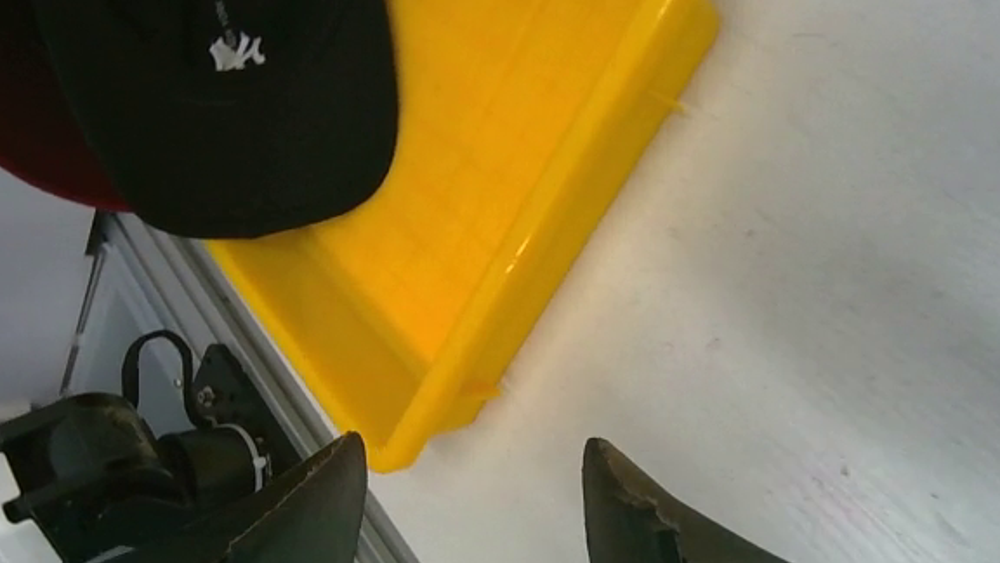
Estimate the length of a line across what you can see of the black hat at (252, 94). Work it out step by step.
Actual span ≈ 15.6 cm
Opposite edges: (66, 94), (396, 94)
Span in pixels = 396 - 66 = 330 px
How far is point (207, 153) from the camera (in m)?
0.356
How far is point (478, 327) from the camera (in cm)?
26.9
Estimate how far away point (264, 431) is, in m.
0.472
